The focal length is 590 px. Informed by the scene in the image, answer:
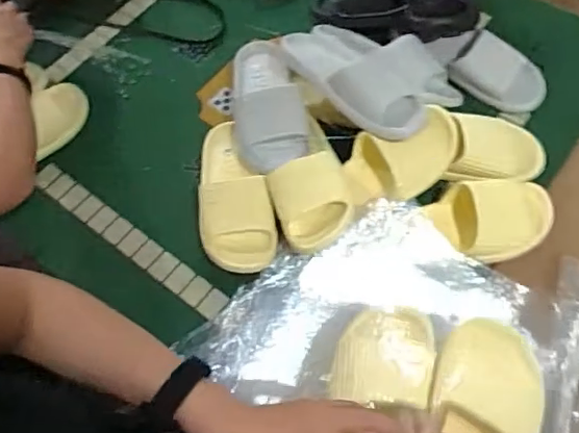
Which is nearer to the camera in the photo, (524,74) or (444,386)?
(444,386)

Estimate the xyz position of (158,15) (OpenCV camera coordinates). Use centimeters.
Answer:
(-22.2, -34.2, 100.2)

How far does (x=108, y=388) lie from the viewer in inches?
18.43

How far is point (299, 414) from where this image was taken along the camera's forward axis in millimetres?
490

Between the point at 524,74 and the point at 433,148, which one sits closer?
the point at 433,148

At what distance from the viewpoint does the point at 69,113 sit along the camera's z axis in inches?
35.92

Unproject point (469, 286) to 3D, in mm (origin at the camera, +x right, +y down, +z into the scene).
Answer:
(230, 90, 756)

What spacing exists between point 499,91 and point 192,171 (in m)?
0.47

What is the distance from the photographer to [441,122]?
79.1cm

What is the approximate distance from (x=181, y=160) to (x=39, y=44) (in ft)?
1.09

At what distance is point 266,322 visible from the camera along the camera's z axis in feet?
2.44

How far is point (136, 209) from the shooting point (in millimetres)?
861

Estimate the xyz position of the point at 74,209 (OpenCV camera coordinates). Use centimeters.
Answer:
(-30.7, -1.0, 84.2)

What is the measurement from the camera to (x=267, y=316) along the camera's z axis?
74.6cm

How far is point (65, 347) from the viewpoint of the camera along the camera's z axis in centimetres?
47.3

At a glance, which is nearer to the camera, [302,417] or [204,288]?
[302,417]

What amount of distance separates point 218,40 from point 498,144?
0.47 m

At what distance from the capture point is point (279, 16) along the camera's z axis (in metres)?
0.98

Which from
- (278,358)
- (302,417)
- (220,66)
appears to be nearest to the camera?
(302,417)

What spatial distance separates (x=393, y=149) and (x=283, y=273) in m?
0.22

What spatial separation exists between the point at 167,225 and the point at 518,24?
67.7 centimetres

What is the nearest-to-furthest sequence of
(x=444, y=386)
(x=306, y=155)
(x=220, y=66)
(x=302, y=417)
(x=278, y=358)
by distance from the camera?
(x=302, y=417), (x=444, y=386), (x=278, y=358), (x=306, y=155), (x=220, y=66)

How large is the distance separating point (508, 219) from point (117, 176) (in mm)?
554
